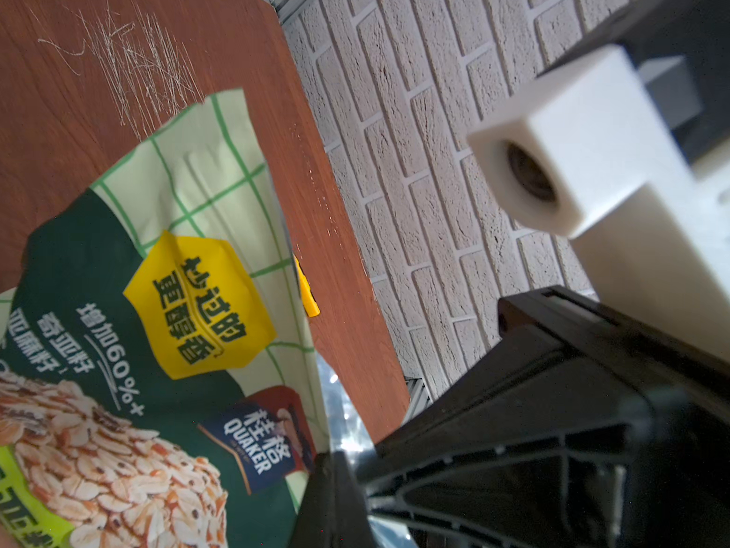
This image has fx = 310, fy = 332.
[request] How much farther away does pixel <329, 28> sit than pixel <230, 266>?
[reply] 45.8 centimeters.
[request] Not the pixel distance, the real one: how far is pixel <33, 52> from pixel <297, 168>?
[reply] 30.2 centimeters.
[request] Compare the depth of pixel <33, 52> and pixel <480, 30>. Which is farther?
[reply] Pixel <480, 30>.
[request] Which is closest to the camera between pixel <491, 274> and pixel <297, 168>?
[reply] Pixel <297, 168>.
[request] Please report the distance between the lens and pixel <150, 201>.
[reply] 9.8 centimeters.
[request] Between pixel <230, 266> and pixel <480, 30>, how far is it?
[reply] 54.5 centimeters.
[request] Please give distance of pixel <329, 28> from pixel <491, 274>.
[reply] 48.8 centimeters.
